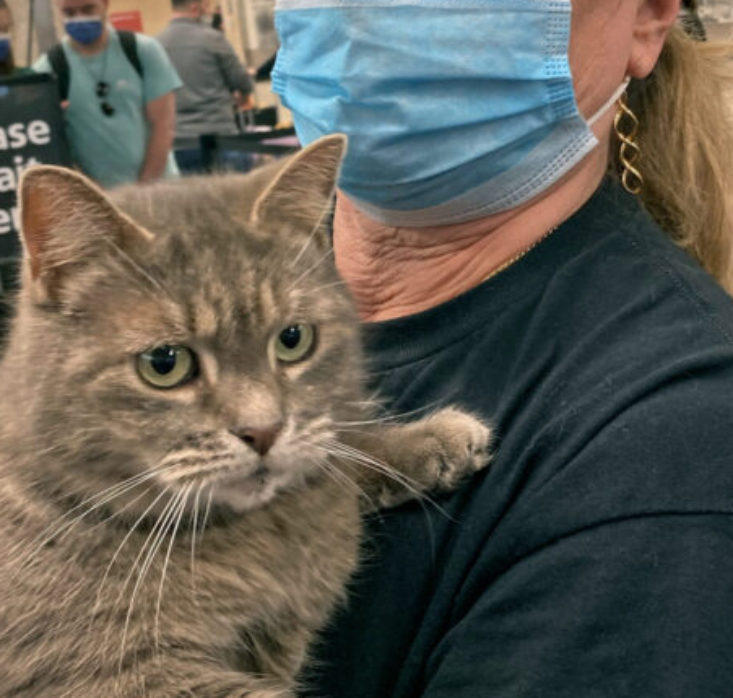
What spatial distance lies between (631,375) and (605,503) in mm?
135

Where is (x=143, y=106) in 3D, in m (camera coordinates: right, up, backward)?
(-1.08, 1.18, -5.62)

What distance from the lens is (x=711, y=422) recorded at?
986mm

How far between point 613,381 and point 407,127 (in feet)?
1.58

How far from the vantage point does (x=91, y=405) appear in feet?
4.13

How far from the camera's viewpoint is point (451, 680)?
1.05 metres

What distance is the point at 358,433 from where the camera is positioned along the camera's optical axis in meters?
1.39

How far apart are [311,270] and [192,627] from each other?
43cm

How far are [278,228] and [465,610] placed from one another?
525 mm

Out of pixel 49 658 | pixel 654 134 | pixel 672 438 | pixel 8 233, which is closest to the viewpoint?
pixel 672 438

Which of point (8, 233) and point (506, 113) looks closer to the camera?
point (506, 113)

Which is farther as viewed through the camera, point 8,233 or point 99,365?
point 8,233

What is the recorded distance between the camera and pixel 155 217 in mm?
1362

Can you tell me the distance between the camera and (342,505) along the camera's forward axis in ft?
4.55

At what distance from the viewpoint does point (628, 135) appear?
4.97ft

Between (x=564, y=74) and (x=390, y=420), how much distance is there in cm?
47

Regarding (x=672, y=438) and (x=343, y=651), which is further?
(x=343, y=651)

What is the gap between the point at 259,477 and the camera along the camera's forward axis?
1256 mm

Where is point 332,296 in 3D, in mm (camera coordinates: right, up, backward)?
(-41, 63, -1389)

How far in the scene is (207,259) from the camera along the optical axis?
4.29 ft

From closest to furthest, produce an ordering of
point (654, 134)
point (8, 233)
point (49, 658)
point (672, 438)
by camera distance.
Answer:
point (672, 438) → point (49, 658) → point (654, 134) → point (8, 233)

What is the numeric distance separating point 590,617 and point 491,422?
0.30 metres

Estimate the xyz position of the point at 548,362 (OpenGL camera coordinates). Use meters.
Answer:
(0.19, -0.01, -1.17)
